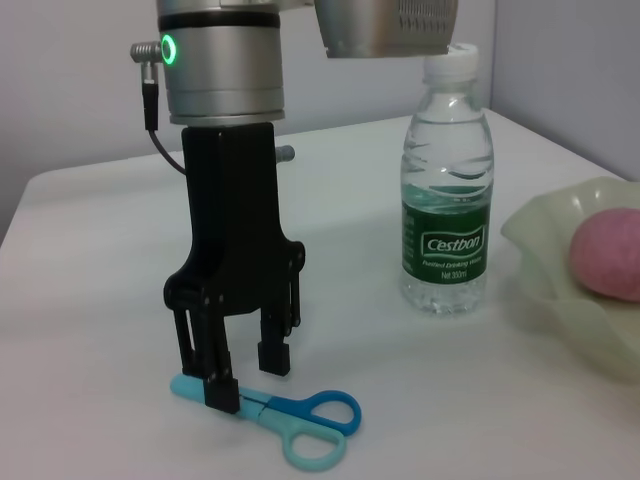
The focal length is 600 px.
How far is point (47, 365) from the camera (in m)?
0.406
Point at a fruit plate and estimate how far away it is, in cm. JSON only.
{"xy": [598, 327], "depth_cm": 33.6}
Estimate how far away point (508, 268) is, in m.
0.476
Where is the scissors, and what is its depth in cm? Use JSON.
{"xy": [287, 417], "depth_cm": 34.2}
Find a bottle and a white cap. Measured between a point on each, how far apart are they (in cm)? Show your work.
Bottle: at (447, 160), depth ~ 37.4 cm
White cap: at (458, 65), depth ~ 35.3 cm
Gap across the image ~ 5.2 cm
Depth gap = 37.4 - 35.3 = 2.1 cm
Total distance = sqrt(gap across the image**2 + depth gap**2) = sqrt(5.2**2 + 2.1**2) = 5.6 cm
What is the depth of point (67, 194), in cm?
66.8
